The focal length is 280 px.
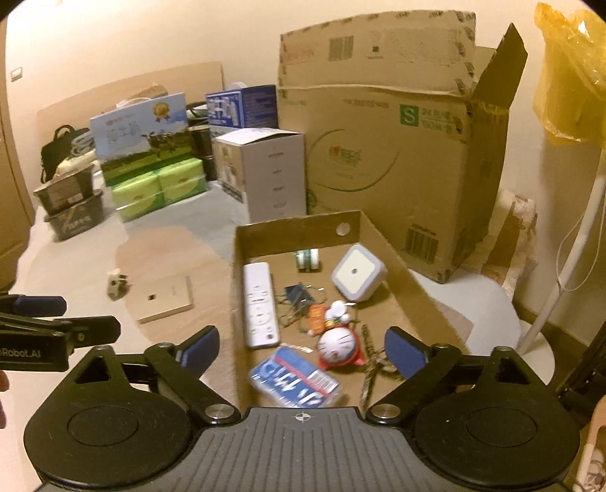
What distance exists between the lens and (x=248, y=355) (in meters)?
0.307

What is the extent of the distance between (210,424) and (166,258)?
50.3 cm

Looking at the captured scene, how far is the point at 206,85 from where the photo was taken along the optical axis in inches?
63.67

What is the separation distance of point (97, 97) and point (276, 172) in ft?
5.226

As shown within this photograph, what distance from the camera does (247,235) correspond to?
451 millimetres

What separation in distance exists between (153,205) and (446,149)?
0.684 meters

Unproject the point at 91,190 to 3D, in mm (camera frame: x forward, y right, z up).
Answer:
(622, -602, 204)

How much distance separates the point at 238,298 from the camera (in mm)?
339

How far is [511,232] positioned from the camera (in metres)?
0.505

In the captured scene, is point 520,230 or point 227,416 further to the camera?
point 520,230

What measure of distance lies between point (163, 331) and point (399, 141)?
419 millimetres

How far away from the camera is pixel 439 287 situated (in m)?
0.398

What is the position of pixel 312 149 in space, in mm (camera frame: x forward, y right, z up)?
(499, 17, 210)

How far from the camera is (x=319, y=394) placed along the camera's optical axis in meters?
0.241

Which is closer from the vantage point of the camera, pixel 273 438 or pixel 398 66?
pixel 273 438

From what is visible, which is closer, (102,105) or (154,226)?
(154,226)

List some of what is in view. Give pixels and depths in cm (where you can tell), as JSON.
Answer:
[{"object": "tan wall plate", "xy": [162, 299], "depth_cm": 38.9}, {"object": "shallow cardboard tray", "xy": [294, 230], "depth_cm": 46.6}, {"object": "green-capped bottle", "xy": [308, 259], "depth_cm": 42.7}, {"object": "white square night light", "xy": [356, 273], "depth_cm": 37.1}, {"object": "white stand pole", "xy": [573, 258]}, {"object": "large cardboard box", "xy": [382, 162], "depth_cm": 39.2}]

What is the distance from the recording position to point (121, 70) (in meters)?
1.199
